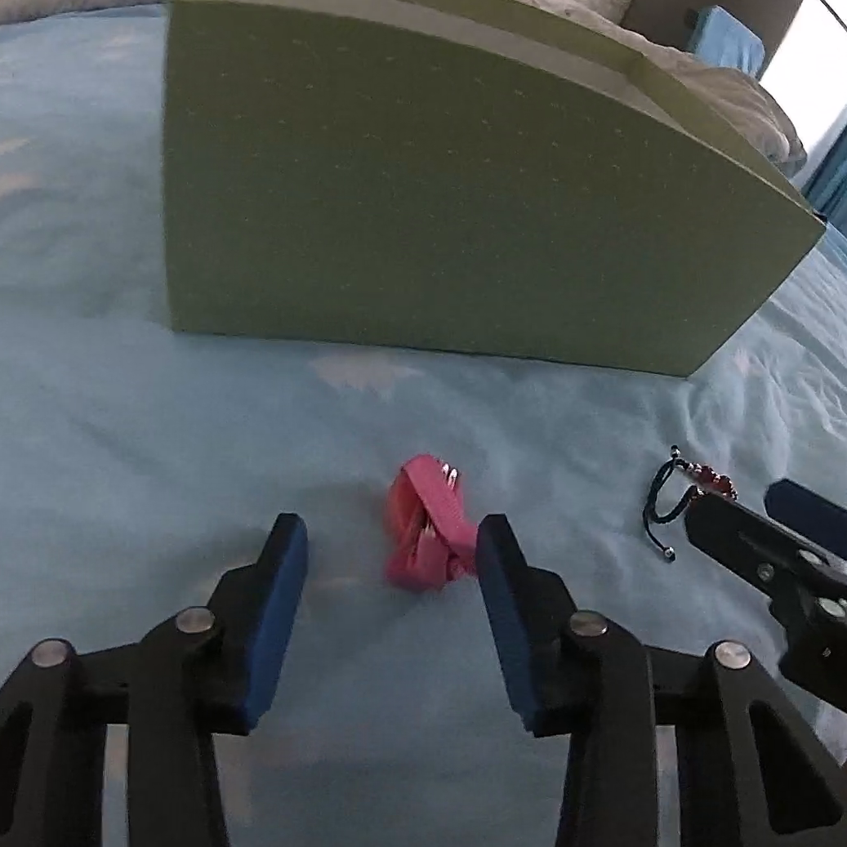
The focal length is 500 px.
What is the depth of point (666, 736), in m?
0.106
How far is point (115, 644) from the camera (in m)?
0.093
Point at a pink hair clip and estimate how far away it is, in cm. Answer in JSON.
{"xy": [425, 532], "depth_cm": 12.0}
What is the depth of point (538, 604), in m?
0.082
